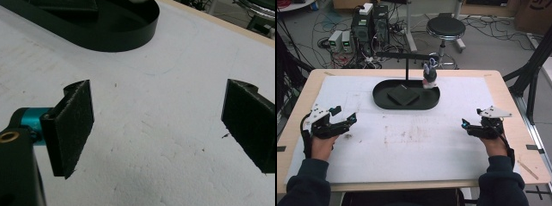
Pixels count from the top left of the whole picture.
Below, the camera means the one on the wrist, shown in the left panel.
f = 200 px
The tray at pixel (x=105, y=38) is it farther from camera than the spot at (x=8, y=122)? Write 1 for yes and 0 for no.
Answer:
1
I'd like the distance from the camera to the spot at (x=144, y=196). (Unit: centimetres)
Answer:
around 15.2 cm
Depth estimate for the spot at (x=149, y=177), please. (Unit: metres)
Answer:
around 0.162 m
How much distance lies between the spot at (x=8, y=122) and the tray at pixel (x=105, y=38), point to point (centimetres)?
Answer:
around 13.9 cm
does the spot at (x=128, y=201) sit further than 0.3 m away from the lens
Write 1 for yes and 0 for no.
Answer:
0
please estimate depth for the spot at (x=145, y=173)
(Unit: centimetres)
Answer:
around 16.4 cm
